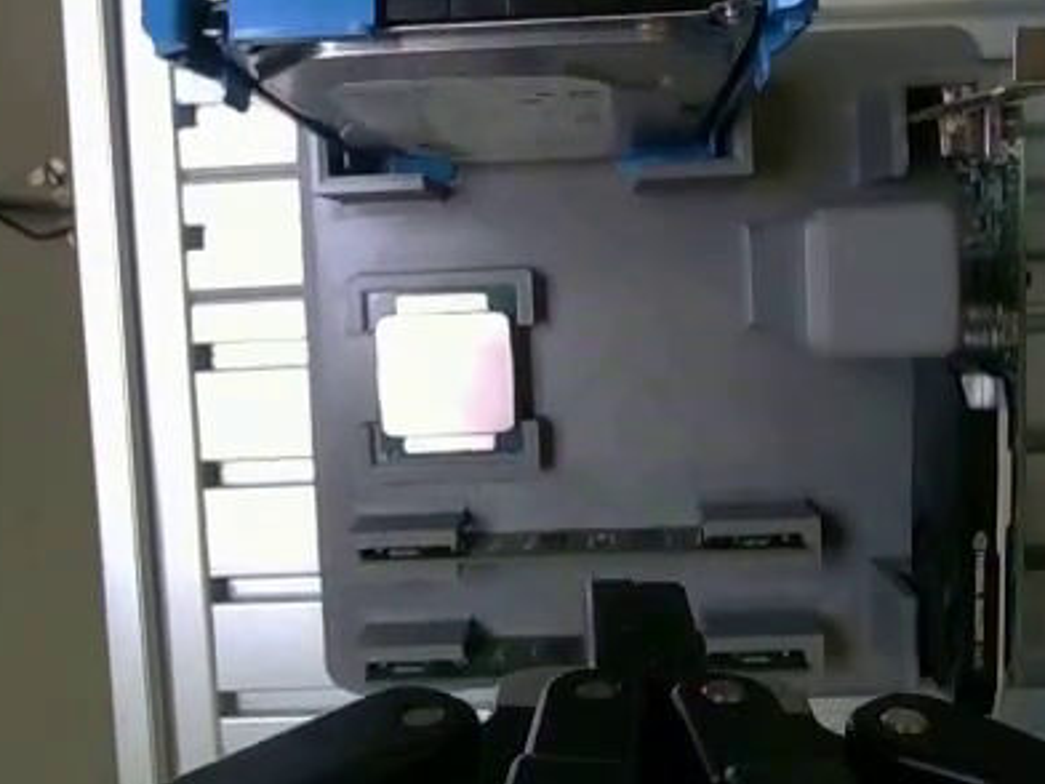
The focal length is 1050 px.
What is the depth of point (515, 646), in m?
0.34
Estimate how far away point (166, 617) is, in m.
0.36
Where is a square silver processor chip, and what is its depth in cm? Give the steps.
Location: (441, 361)
Edge pixels: (442, 311), (449, 452)
Size in the image = sqrt((449 - 442)^2 + (452 - 311)^2) = 141 px
Real size: about 4.4 cm
Distance = focal length * real size / size in the image = 1050 * 4.4 / 141 = 32.8 cm
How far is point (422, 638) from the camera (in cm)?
32.8
